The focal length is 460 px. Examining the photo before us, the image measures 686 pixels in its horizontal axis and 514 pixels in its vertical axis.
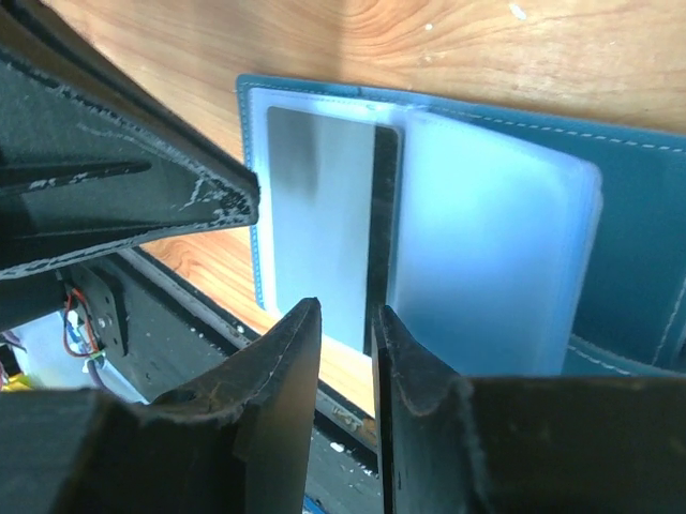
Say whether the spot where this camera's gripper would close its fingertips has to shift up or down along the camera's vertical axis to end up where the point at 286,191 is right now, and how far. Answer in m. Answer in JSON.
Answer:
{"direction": "up", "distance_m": 0.041}

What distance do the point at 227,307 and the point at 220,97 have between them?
0.110 metres

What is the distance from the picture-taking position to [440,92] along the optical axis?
0.129 meters

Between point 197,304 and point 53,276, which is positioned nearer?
point 197,304

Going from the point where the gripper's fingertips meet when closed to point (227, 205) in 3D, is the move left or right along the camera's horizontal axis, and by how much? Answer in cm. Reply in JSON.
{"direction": "left", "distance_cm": 3.7}

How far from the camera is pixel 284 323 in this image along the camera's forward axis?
0.389 ft

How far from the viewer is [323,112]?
14.6 cm

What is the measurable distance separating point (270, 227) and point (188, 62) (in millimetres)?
84

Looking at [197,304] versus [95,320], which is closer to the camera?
[197,304]

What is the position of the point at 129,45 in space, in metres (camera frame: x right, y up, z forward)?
(-0.104, 0.103, 0.226)

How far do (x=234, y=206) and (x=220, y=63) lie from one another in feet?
0.244

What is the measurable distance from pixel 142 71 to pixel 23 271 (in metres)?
0.135

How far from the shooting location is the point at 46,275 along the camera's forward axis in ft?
1.217

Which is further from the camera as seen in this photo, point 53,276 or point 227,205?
point 53,276

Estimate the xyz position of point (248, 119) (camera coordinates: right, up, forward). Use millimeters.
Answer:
(-35, 52, 174)

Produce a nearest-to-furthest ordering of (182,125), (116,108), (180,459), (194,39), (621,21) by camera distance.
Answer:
(180,459), (621,21), (116,108), (182,125), (194,39)

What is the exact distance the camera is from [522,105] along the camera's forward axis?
0.115m

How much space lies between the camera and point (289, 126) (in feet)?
0.518

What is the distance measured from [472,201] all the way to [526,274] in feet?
0.074

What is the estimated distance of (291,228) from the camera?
0.577ft

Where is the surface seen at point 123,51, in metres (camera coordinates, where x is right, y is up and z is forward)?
(-0.109, 0.102, 0.231)

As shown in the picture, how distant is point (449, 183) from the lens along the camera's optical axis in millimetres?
120

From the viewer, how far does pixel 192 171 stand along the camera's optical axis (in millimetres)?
136

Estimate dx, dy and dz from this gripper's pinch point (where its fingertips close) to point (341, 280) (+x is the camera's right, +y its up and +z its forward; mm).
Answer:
(-1, 9, 18)

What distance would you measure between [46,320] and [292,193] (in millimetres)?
482

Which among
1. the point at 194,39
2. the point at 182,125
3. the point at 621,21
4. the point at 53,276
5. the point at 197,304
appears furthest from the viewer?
the point at 53,276

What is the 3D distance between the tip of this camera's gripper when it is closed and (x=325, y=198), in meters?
0.039
